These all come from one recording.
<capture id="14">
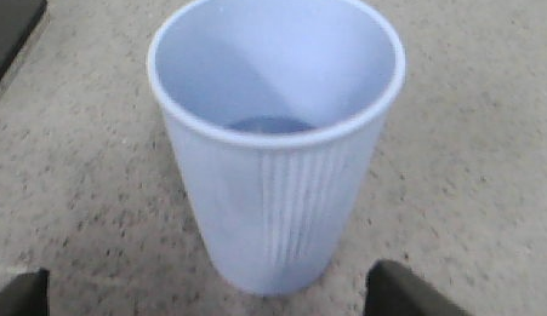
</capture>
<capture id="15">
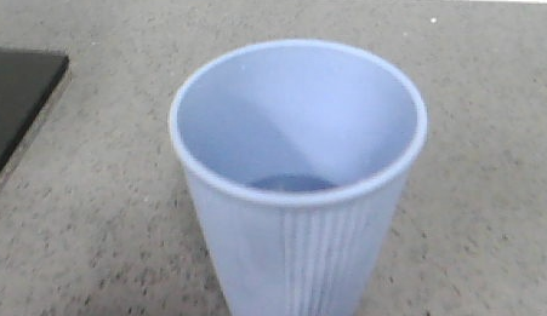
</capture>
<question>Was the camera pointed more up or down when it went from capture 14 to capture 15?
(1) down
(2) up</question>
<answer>2</answer>
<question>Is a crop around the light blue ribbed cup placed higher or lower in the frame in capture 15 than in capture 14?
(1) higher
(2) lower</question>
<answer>2</answer>
